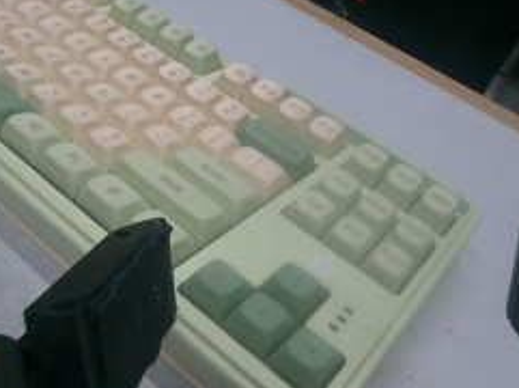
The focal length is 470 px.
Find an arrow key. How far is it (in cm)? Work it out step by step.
Position in the image: (263, 317)
Edge pixels: (240, 304), (278, 342)
Apparent span = sqrt((278 - 240)**2 + (342 - 304)**2) = 54 px
Physical span ~ 1.7 cm
Distance from the camera = focal length * physical span / apparent span = 470 * 1.7 / 54 = 14.8 cm
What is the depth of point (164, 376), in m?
0.154
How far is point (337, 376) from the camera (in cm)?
14.7
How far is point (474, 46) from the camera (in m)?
1.571
